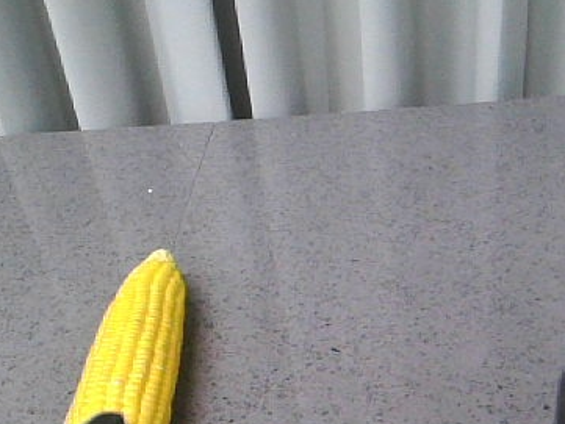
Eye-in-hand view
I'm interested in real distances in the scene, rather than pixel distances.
distance the point at [393, 82] and the point at [161, 382]
Reply in plain English.
The real-world distance between the point at [393, 82] and the point at [161, 382] is approximately 459 mm.
Roughly how far is the point at [229, 218] from the point at [86, 305] in the actual scene? Reply in plain English.
As the crow flies, the point at [229, 218] to the point at [86, 305] is 136 mm.
Which sits closer to the camera, the point at [157, 188] or the point at [179, 110], in this frame? Reply in plain English.
The point at [157, 188] and the point at [179, 110] differ in depth, and the closer of them is the point at [157, 188].
Estimate, in the real 3D scene, the distance from the point at [179, 110] to the point at [38, 212]. Reply in plain English.
Going straight from the point at [179, 110] to the point at [38, 212] covers 198 mm.
How far is the point at [38, 212] from me, looking through this camera? Reply in plain English.
The picture puts the point at [38, 212] at a depth of 654 mm.
what depth is the point at [229, 218] at
Reply in plain English.
The picture puts the point at [229, 218] at a depth of 613 mm.
Find the distance between the point at [393, 82] and the camera. Reply in plain English.
In camera coordinates, the point at [393, 82] has a depth of 766 mm.
Checking: how far is the point at [161, 382] from my camera right now? Reply in plain English.
From where the picture was taken, the point at [161, 382] is about 401 mm away.
